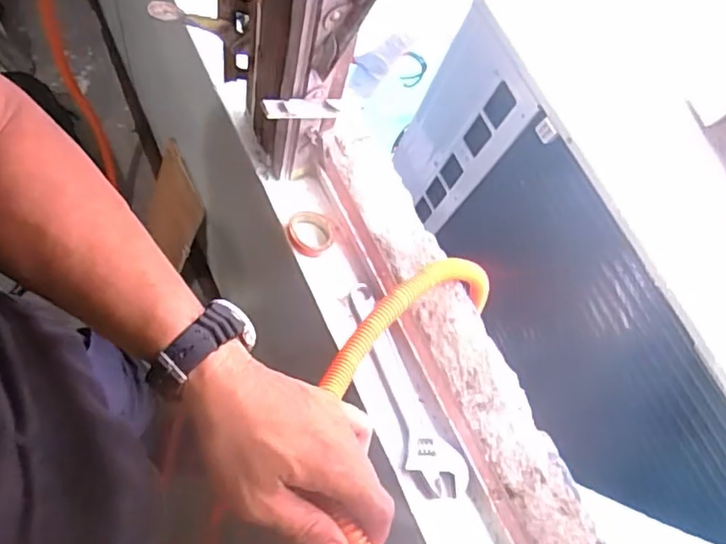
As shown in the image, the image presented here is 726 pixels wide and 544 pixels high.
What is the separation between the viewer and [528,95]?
0.754 meters

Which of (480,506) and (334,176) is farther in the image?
(334,176)

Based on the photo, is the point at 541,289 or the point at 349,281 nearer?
the point at 349,281

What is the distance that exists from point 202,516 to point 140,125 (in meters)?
1.016

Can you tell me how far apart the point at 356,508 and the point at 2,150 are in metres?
0.295

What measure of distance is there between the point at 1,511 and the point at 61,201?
17.1cm

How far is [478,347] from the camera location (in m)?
0.607

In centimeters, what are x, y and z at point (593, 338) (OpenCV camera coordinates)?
(32.1, 9.2, 88.6)

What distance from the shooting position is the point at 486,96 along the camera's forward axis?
32.60 inches

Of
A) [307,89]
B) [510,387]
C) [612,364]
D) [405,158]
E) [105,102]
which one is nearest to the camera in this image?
[307,89]

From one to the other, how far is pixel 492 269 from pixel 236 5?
0.635m

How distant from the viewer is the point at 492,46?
76.0cm

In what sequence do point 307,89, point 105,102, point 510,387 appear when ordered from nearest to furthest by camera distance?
point 307,89 → point 510,387 → point 105,102

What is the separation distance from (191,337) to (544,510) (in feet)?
1.228

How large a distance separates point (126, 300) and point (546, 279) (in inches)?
27.11

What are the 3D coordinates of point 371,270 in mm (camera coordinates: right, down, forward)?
(7, -2, 581)

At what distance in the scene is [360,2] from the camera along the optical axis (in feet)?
1.239

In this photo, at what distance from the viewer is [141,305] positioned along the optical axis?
355 millimetres

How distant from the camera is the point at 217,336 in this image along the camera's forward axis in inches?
14.37

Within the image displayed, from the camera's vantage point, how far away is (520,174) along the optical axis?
850 mm

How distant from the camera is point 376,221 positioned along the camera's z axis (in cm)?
62.6

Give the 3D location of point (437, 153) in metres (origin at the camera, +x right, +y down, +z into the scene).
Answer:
(0.123, -0.198, 1.006)

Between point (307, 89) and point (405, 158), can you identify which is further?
point (405, 158)
